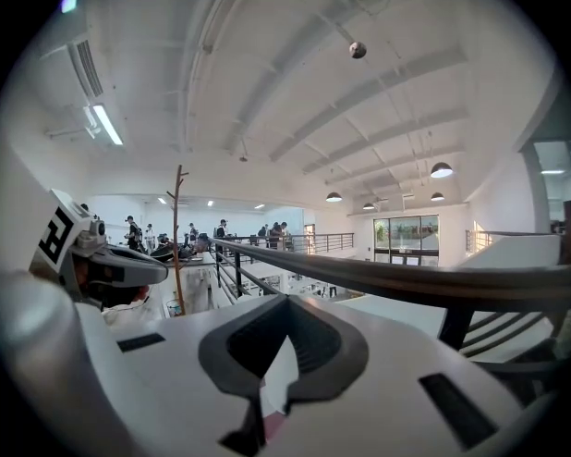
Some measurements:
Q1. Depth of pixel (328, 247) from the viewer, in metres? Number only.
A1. 6.00

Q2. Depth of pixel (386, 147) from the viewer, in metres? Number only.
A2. 3.28

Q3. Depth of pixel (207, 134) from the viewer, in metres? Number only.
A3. 2.93

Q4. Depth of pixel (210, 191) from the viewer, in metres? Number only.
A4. 3.77

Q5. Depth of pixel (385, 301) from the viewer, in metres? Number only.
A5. 1.43

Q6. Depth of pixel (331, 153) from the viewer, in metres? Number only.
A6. 4.25

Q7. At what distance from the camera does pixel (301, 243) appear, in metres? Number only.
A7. 5.79

